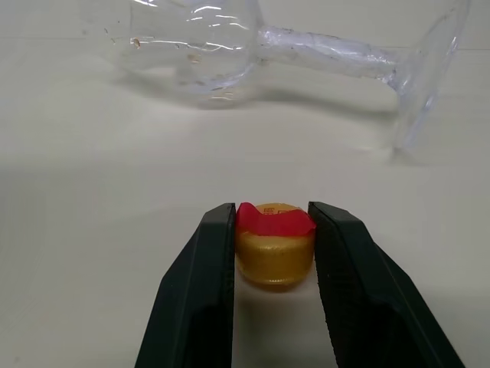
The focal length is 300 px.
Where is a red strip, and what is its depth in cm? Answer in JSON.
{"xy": [295, 222], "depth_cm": 8.9}
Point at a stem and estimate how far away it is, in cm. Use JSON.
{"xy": [331, 54], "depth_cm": 15.5}
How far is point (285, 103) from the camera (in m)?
0.161
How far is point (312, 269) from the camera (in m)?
0.093
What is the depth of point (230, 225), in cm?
8.3
